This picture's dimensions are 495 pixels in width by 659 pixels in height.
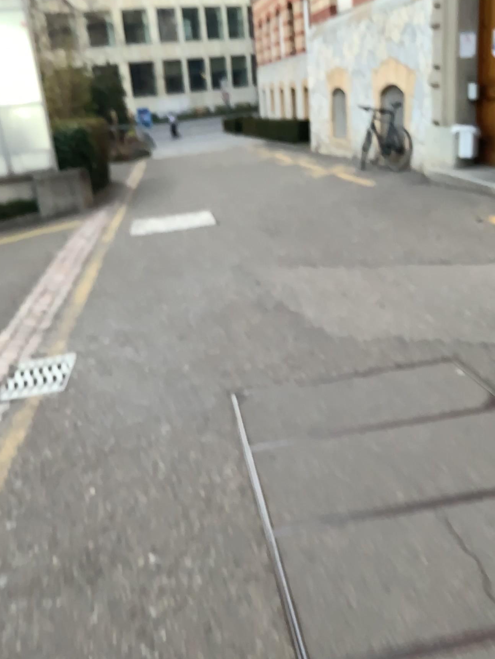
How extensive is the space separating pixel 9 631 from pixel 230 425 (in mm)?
1251

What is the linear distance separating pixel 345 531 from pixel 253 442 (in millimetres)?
690

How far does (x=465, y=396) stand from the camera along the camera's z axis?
9.22ft

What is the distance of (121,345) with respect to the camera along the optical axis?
12.8 feet

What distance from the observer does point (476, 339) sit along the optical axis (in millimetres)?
3384

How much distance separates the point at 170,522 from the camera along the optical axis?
2184 millimetres

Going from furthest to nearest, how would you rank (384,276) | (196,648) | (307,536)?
(384,276), (307,536), (196,648)

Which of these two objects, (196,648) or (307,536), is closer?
(196,648)

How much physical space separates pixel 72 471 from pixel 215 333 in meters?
1.53

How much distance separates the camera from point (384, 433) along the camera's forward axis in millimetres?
2582

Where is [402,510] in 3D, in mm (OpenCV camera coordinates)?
(522, 614, 2107)

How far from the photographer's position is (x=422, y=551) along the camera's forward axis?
6.29ft

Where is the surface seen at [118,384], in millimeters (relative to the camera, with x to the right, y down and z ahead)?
(-698, 302, 3345)

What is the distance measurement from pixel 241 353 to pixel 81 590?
1.84 meters

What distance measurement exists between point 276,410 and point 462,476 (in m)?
0.91

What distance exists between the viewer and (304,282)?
469cm

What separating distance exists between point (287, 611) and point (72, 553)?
777mm

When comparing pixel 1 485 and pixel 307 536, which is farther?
pixel 1 485

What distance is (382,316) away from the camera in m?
3.87

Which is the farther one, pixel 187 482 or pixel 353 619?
pixel 187 482

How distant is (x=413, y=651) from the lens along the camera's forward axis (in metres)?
1.59

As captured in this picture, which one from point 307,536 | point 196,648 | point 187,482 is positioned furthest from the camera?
point 187,482

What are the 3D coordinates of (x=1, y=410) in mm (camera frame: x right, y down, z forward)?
(-1302, 431, 3258)
